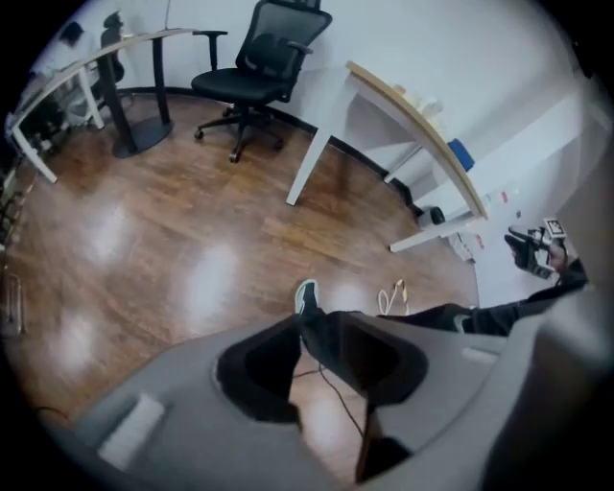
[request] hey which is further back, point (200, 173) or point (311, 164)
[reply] Point (200, 173)
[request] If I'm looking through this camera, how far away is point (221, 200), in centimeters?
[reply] 73.7 centimeters
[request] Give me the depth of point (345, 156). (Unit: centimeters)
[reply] 131.8 centimeters
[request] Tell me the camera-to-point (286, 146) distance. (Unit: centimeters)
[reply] 104.9 centimeters
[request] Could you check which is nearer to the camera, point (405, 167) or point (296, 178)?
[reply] Point (296, 178)
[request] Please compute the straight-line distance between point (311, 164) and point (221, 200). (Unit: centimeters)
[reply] 54.8 centimeters
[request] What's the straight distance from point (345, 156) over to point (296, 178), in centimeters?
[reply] 92.8 centimeters
